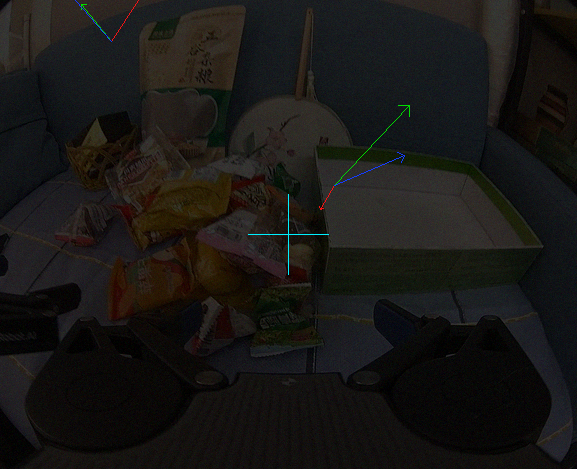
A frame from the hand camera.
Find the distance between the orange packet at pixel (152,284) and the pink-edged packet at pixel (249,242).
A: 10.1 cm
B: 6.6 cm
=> A: 10.1 cm
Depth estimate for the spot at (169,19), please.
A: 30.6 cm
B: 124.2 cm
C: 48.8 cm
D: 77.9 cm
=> A: 30.6 cm
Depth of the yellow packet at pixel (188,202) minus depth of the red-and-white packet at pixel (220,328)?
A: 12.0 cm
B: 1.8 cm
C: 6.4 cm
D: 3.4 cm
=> C: 6.4 cm
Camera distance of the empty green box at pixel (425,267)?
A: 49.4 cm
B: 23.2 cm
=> B: 23.2 cm
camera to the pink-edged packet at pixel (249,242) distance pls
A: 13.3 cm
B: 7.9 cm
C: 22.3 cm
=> C: 22.3 cm
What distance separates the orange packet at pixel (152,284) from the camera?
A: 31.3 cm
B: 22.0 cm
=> B: 22.0 cm
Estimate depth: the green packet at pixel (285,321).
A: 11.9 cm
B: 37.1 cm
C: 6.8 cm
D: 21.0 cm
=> D: 21.0 cm
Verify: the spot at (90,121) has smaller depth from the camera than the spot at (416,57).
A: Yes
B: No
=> B: No
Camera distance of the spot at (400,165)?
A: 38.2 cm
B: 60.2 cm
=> A: 38.2 cm
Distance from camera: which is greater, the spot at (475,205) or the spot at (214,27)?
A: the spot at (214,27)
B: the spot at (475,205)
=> B: the spot at (475,205)
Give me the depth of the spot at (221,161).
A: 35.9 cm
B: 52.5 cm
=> A: 35.9 cm
